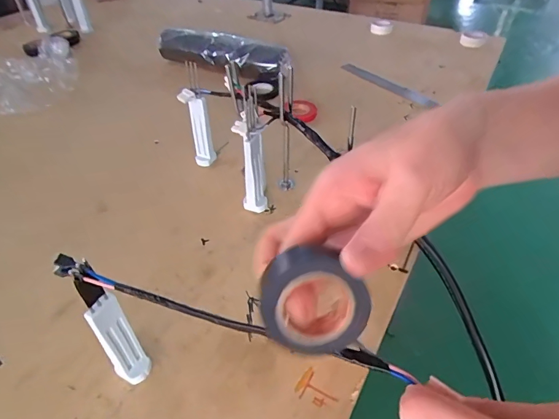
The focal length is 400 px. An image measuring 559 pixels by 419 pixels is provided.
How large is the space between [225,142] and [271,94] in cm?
17.9

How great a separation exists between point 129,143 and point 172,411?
62.1 centimetres

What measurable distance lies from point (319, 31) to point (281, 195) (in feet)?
2.456

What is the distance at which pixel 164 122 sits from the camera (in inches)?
33.02

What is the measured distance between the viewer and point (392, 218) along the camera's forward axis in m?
0.193

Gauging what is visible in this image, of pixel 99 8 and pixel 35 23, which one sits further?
pixel 99 8

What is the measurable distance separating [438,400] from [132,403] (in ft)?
0.842

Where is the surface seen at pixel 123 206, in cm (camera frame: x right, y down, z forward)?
(-19.5, -0.3, 50.3)

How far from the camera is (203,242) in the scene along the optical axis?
1.509ft

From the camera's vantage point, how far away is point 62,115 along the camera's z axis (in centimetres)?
74.8

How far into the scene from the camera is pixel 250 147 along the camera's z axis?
1.439ft

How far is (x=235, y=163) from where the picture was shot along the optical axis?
1.906ft

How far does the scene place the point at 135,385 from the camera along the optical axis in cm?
33.9

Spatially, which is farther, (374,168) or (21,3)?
(21,3)

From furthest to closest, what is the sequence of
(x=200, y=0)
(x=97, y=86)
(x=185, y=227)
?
(x=200, y=0) → (x=97, y=86) → (x=185, y=227)

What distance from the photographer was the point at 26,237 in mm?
459

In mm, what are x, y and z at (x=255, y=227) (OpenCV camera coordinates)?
(-29, 21, 478)

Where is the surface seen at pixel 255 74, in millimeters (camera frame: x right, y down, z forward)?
(-45, -256, 768)

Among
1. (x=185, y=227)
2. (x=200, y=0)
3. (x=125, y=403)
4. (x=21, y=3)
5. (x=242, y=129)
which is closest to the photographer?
(x=125, y=403)

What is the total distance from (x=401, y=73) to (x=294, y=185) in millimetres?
404

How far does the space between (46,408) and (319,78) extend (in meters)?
0.819

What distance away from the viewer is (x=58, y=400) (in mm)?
331

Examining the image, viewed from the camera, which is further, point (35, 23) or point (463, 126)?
point (35, 23)
